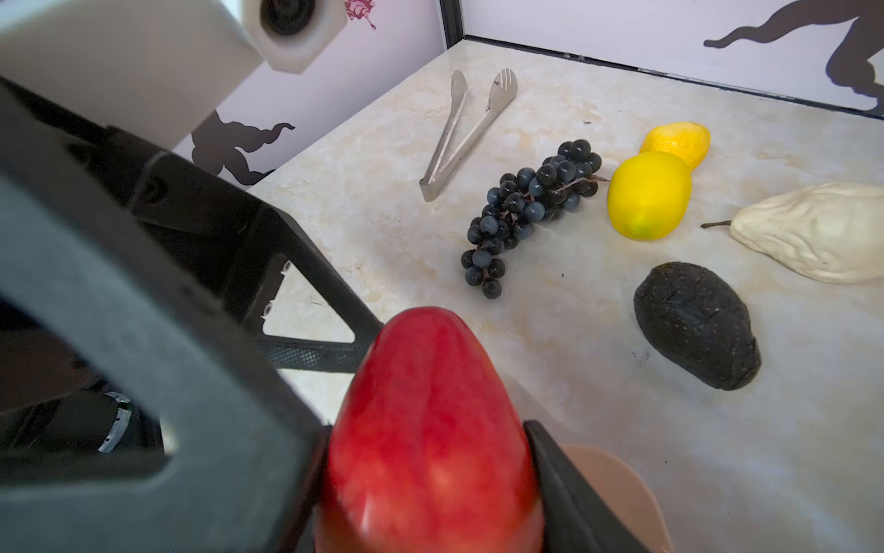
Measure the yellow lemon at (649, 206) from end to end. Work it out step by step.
True size ≈ 7.1 cm
Endpoints: (649, 152), (649, 239)
Size in the image = 239 - 152 = 87 px
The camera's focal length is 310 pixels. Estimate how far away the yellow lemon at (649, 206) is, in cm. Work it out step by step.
Depth = focal length * true size / size in the image = 310 * 7.1 / 87 = 25.3 cm
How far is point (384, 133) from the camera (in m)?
0.509
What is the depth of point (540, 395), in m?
0.241
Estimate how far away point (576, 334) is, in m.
0.259
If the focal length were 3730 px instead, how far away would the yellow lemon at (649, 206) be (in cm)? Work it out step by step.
Depth = focal length * true size / size in the image = 3730 * 7.1 / 87 = 304.4 cm
